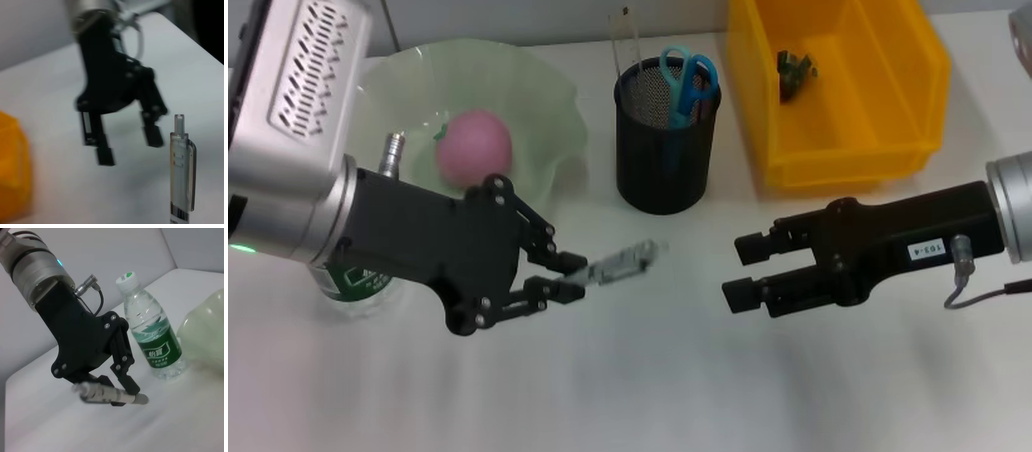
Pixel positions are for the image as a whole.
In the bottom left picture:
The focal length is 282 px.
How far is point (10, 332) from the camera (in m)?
0.767
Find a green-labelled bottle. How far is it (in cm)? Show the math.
Location: (152, 336)
Endpoints: (124, 274), (175, 376)
Apparent size = √((175 − 124)² + (376 − 274)²) = 114 px
True size ≈ 17.9 cm
Depth = focal length × true size ÷ apparent size = 282 × 17.9 ÷ 114 = 44.3 cm
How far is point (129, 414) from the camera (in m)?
0.434
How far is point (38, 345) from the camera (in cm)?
80.7
